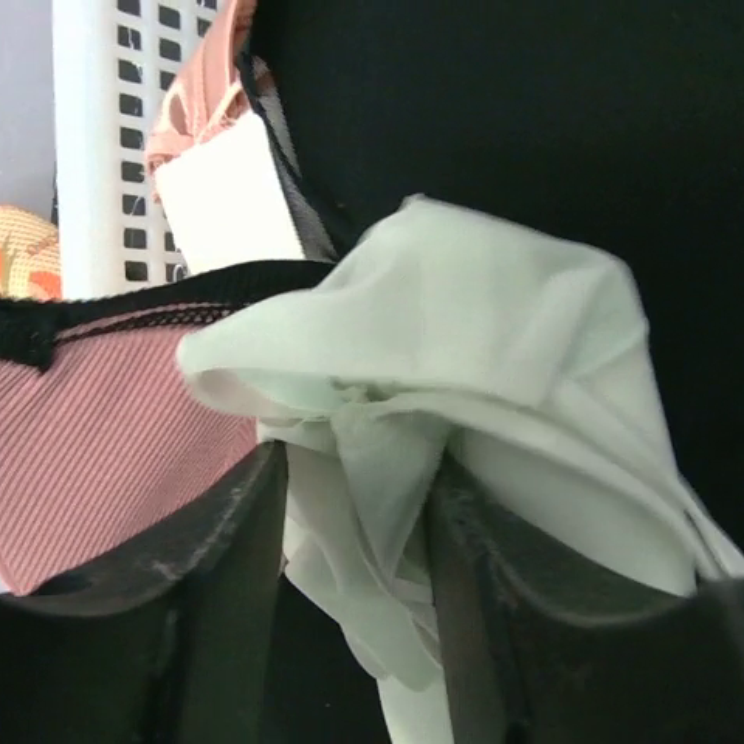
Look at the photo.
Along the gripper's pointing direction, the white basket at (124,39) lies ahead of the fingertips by 0.140m.
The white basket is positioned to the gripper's left.
